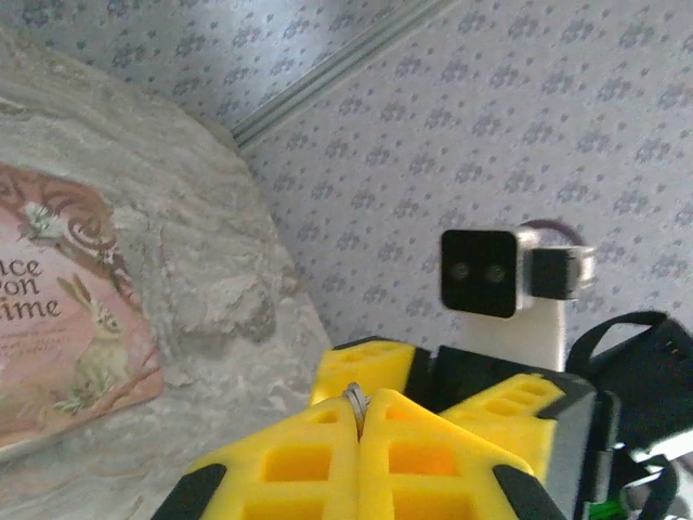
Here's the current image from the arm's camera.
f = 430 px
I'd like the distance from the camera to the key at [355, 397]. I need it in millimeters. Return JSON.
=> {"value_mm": 86}
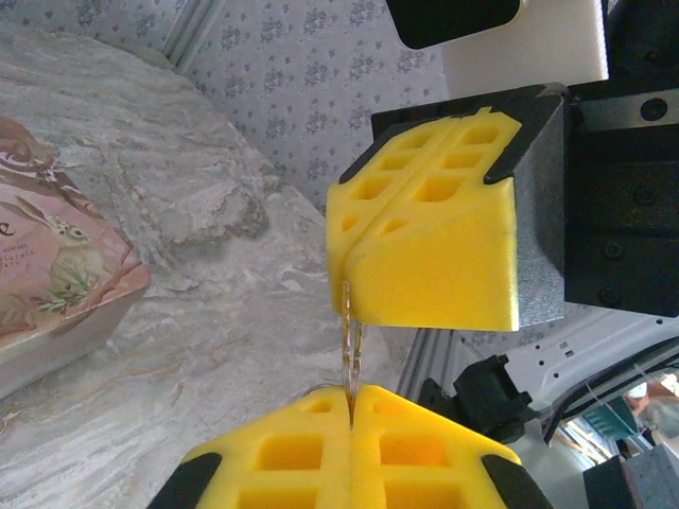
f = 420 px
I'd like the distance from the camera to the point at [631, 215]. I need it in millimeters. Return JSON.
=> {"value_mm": 116}
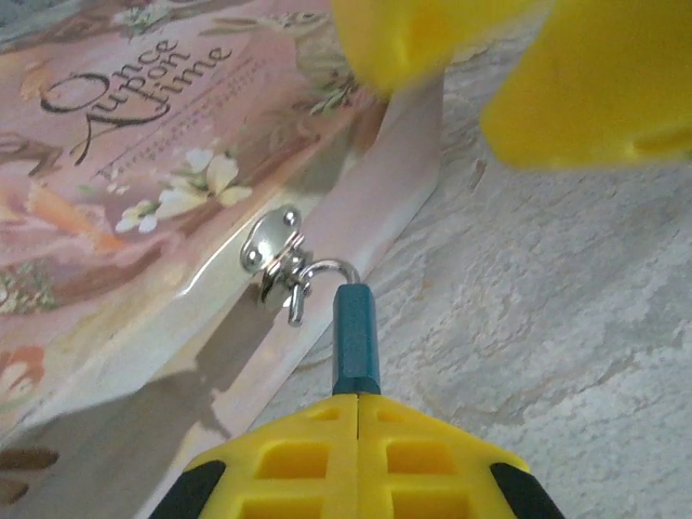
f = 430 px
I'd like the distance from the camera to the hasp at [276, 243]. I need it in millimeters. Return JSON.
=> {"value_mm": 123}
